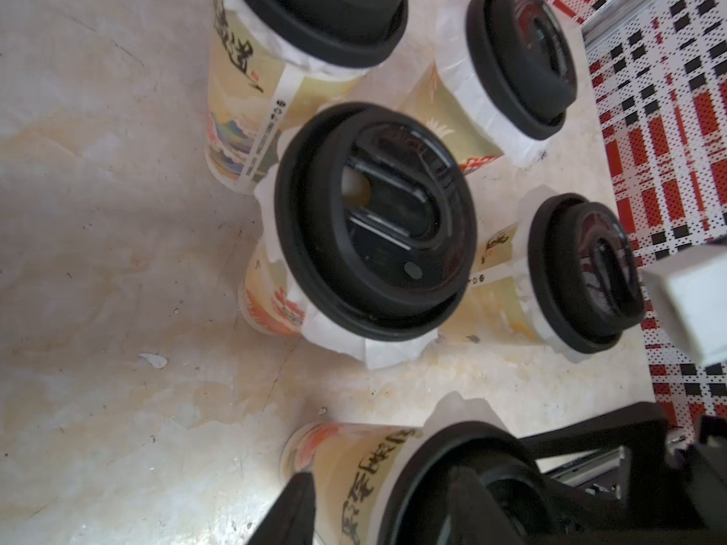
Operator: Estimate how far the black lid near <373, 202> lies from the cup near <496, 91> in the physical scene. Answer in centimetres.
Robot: Just about 11.5 centimetres.
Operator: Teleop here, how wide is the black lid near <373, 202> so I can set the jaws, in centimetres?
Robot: It measures about 7.9 centimetres.
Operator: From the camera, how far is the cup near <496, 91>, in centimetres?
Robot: Roughly 19.0 centimetres.
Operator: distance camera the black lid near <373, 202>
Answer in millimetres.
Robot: Its depth is about 127 millimetres.
